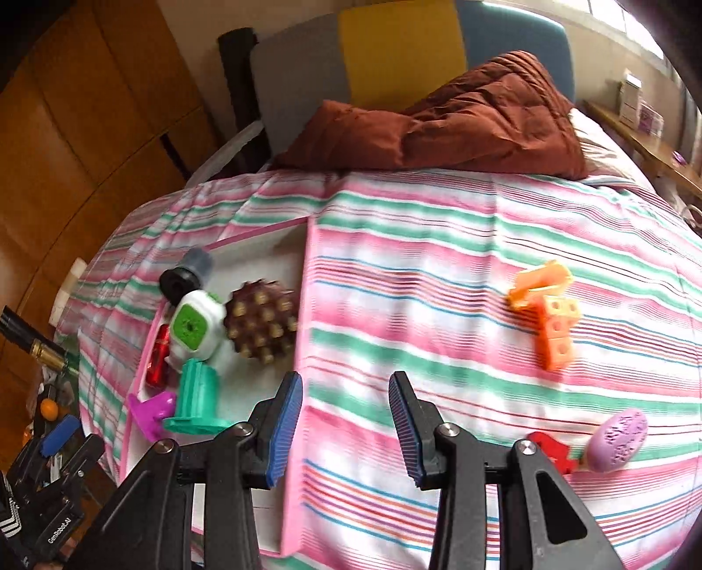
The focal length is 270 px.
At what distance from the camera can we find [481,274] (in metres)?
0.22

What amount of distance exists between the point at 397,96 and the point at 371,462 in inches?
35.86

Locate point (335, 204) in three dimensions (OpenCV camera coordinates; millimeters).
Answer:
(-12, -124, 314)

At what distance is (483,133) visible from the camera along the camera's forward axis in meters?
0.27

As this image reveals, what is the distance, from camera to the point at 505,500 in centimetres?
5.4

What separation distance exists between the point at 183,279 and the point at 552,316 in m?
0.34

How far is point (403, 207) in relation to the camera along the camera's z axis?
294 millimetres

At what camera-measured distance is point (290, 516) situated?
0.397 ft

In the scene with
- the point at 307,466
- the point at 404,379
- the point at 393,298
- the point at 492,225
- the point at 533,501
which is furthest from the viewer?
the point at 492,225

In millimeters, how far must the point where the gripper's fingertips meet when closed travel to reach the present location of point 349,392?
66

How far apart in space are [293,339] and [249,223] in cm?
22.9

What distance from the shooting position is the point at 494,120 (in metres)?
0.27

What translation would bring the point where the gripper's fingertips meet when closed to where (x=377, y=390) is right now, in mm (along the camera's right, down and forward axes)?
(22, 24, 59)

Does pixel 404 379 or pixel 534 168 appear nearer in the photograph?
pixel 404 379

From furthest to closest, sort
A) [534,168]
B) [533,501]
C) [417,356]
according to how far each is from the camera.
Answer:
1. [534,168]
2. [417,356]
3. [533,501]

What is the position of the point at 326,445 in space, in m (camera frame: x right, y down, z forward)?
(-0.013, 0.097, 0.169)

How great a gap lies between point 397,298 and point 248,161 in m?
1.08

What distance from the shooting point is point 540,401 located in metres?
0.15

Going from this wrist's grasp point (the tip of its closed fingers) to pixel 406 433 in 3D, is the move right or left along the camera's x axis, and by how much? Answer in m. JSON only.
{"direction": "right", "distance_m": 0.020}

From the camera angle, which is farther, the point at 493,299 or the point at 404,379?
the point at 493,299

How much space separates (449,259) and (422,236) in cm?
4.1

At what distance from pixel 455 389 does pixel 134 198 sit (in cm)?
125.4

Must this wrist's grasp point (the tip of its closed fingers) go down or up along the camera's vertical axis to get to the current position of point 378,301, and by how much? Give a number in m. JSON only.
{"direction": "up", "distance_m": 0.041}

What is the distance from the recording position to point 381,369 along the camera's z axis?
19.6 cm

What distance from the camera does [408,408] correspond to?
3.53 inches

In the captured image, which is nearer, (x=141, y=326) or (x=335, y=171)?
(x=141, y=326)

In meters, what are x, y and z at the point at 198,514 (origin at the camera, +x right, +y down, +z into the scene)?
(-0.124, 0.177, 0.151)
